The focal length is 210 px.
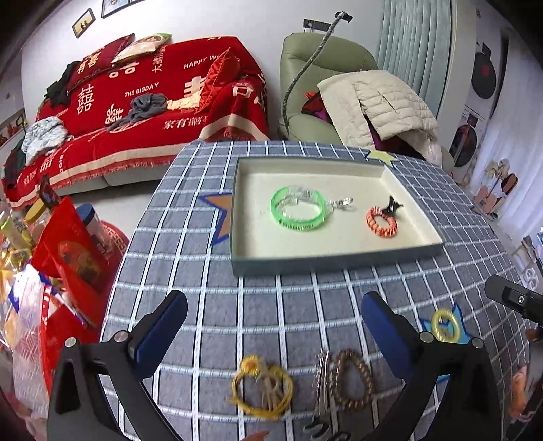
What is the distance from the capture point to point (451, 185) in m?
0.426

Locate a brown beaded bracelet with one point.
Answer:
(351, 380)

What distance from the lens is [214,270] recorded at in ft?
0.727

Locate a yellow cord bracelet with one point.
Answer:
(261, 390)

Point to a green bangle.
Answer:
[298, 212]

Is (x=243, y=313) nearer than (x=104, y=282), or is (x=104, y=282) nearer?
(x=243, y=313)

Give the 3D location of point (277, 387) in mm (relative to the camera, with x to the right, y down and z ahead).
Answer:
(2, 126, 136)

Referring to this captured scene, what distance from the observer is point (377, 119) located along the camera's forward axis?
59.8 centimetres

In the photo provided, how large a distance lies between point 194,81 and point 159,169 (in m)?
0.704

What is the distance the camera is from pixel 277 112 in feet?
4.831

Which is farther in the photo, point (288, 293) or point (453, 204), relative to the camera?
point (453, 204)

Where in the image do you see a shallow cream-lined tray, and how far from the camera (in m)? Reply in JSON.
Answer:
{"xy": [336, 260], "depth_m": 0.208}

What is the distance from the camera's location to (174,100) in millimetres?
1112

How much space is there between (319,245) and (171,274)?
17.9cm

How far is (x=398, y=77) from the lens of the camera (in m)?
1.021

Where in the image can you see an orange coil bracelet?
[381, 222]

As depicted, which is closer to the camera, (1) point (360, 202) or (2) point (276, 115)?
(1) point (360, 202)

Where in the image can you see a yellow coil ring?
(446,326)

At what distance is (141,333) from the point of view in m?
0.064

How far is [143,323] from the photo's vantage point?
0.070 metres

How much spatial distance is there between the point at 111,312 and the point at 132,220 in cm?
107.7

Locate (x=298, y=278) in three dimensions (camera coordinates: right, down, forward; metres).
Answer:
(0.027, 0.050, 0.221)

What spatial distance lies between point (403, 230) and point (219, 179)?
0.313 meters
